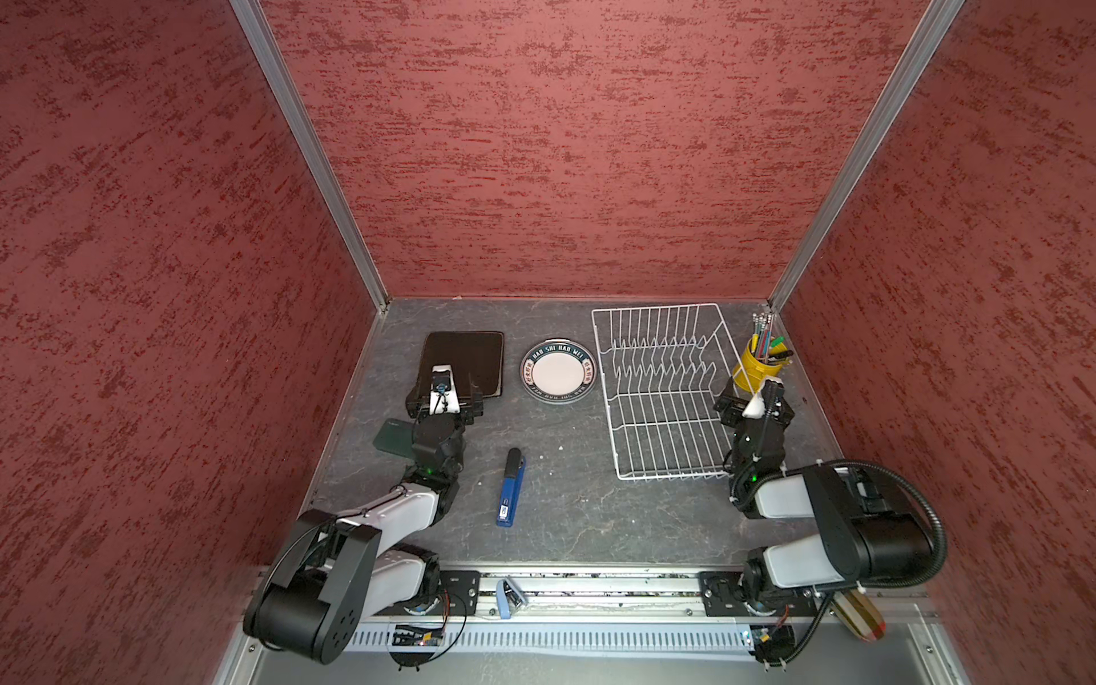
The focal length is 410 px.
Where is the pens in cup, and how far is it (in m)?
(768, 348), 1.005 m
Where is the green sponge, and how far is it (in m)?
(411, 439), 0.635 m
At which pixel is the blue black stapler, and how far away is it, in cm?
(515, 463), 87.1 cm
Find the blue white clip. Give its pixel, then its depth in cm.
(507, 597), 72.7 cm
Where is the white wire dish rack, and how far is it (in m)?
(667, 389), 1.020 m
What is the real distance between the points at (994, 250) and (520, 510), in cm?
93.3
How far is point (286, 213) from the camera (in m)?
0.85
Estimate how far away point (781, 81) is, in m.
0.82
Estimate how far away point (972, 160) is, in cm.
68.6
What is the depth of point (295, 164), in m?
0.89
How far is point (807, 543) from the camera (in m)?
0.56
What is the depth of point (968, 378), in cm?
68.5
